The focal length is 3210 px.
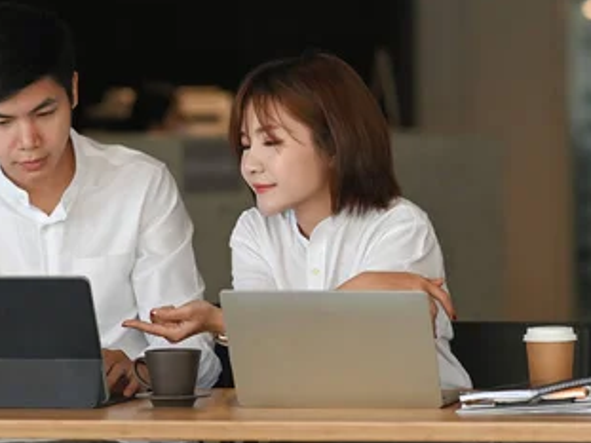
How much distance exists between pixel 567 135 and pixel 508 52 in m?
0.62

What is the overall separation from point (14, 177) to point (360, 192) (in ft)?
1.89

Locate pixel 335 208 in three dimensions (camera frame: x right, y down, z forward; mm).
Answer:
(64, -21, 5154)

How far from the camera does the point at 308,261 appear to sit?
17.0ft

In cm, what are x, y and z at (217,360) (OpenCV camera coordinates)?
(-13, 23, 528)

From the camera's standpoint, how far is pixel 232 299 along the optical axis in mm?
4258

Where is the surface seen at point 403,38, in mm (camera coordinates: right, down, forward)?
(601, -1012, 17779)

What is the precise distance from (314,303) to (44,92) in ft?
3.16

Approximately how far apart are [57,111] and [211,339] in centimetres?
48

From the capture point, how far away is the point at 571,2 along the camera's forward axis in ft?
60.7

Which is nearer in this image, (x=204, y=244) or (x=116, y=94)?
(x=204, y=244)

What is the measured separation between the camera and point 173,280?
17.4 feet

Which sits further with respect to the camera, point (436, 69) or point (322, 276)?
point (436, 69)

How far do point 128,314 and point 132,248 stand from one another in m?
0.11

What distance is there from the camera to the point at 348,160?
5.05 metres

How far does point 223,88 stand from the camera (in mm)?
17053

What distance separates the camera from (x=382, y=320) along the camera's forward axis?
4184 mm

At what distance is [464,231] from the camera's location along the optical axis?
1124cm

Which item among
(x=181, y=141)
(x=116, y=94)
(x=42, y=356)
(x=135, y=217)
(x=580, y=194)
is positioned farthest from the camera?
(x=580, y=194)

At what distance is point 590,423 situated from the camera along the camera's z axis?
3.98 meters

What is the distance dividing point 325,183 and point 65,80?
45 centimetres

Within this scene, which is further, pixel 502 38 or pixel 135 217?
pixel 502 38

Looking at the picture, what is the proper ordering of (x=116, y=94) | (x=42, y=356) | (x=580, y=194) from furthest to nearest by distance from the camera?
(x=580, y=194)
(x=116, y=94)
(x=42, y=356)
